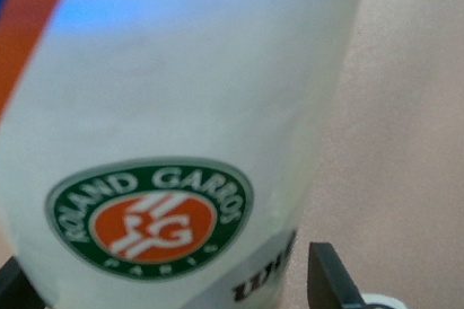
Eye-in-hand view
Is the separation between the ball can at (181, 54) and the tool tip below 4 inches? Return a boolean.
false
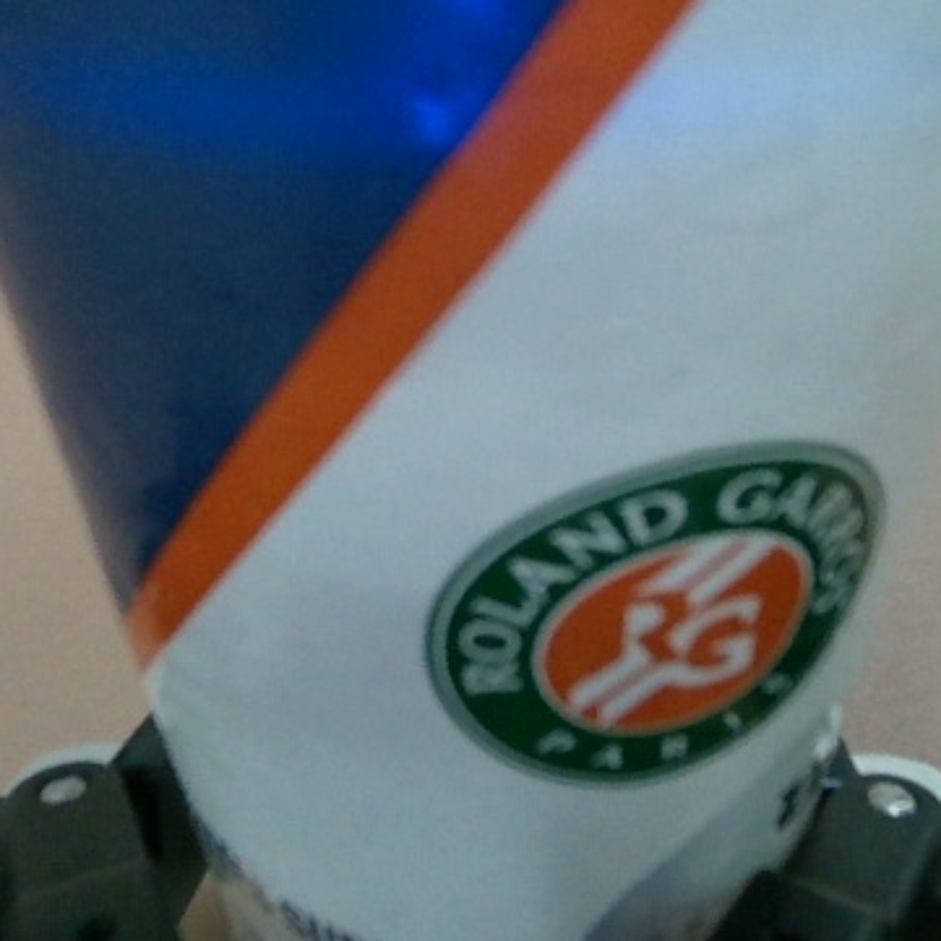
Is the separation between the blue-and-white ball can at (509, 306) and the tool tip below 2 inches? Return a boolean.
false
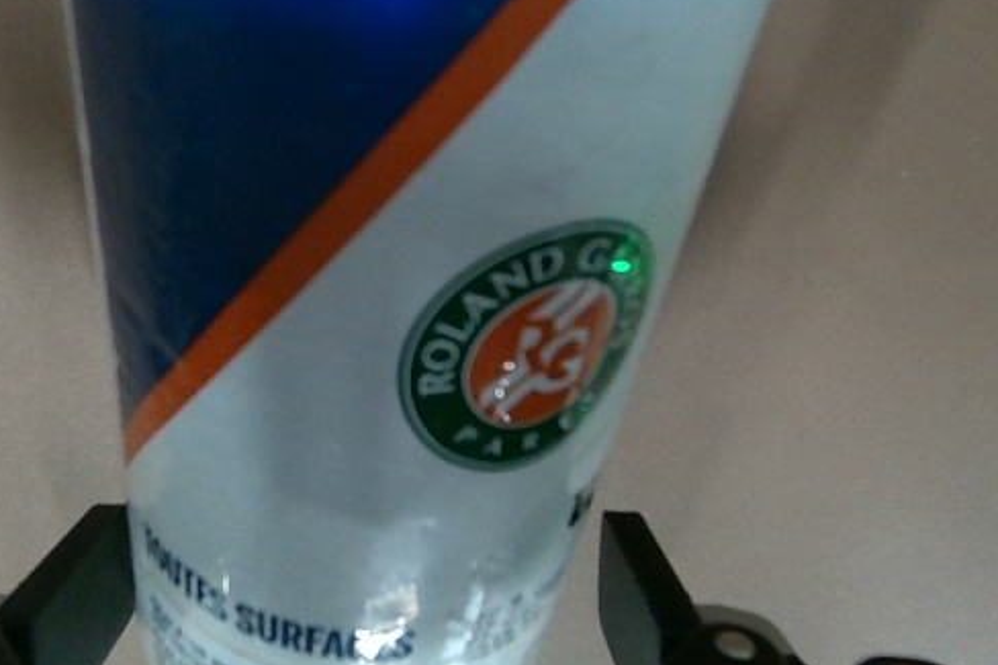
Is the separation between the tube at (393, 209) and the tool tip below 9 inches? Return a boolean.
true
